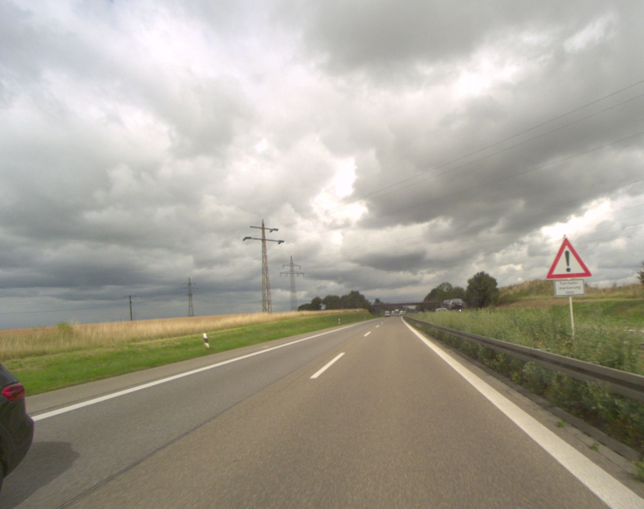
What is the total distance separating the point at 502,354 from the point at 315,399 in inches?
180

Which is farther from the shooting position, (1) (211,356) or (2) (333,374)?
(1) (211,356)

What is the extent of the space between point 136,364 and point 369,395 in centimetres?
1058

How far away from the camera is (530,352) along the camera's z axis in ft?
24.0

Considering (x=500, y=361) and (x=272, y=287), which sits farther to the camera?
(x=272, y=287)

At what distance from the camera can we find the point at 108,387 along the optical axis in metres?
10.8

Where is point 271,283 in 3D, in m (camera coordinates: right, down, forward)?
(-7.14, 4.61, 60.52)

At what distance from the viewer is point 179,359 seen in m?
16.1

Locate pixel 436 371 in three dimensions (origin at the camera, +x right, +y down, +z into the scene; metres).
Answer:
(3.17, 3.20, 10.01)

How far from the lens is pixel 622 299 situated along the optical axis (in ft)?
102

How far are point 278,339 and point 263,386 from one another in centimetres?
1845

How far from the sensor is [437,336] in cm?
1988

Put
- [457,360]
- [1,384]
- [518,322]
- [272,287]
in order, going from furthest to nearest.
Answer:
1. [272,287]
2. [457,360]
3. [518,322]
4. [1,384]

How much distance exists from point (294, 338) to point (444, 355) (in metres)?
16.5

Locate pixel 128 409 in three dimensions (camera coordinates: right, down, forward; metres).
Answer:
(-3.60, 2.96, 7.70)

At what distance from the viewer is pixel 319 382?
932cm

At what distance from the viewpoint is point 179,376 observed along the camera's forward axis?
38.2ft

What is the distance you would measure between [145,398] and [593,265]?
10648 millimetres

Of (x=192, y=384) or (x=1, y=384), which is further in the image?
(x=192, y=384)

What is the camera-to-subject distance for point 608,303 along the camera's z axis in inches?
1259

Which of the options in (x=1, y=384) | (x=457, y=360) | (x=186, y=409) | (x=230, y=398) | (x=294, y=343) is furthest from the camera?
(x=294, y=343)

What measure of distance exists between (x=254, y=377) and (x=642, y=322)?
2817 cm

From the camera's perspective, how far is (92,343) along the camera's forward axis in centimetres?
2008
